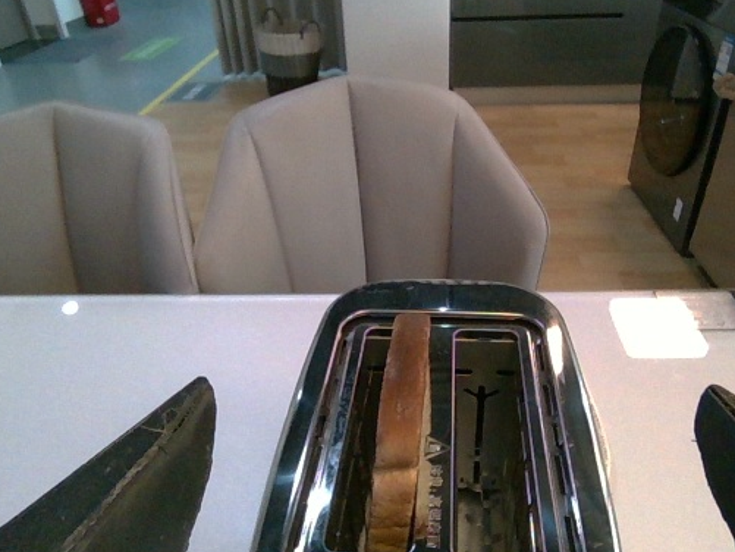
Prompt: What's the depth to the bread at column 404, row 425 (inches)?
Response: 9.5 inches

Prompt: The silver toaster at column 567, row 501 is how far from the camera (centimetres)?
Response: 25.0 centimetres

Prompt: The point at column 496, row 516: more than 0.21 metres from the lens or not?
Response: Yes

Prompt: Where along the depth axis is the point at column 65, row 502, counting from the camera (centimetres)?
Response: 7.2 centimetres

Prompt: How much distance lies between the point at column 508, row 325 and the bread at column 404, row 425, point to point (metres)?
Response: 0.130 metres

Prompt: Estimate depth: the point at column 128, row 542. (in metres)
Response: 0.076 metres

